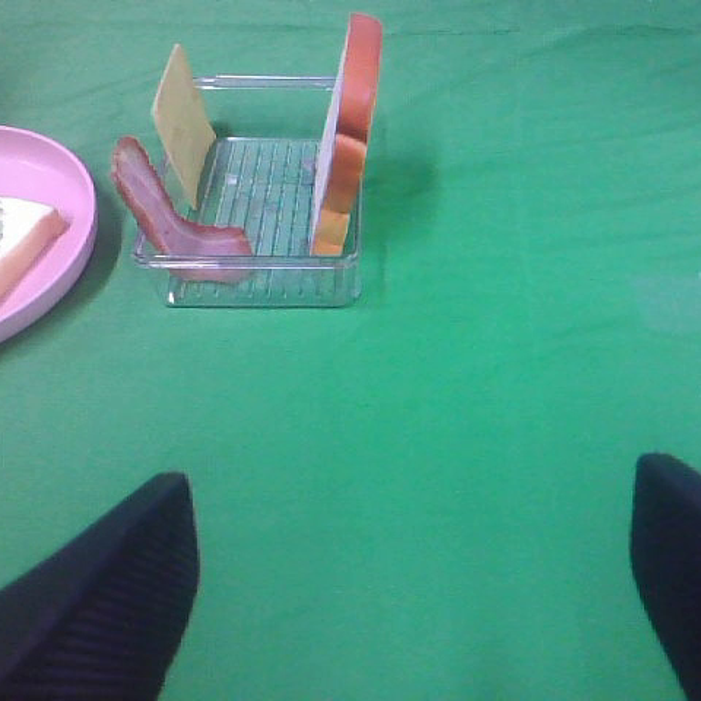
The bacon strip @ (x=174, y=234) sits 38.5 cm from the gripper's fingertips.
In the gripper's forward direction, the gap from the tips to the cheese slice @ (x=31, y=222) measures 37.0 cm.
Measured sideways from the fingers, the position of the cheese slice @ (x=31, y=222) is 23.1 cm left.
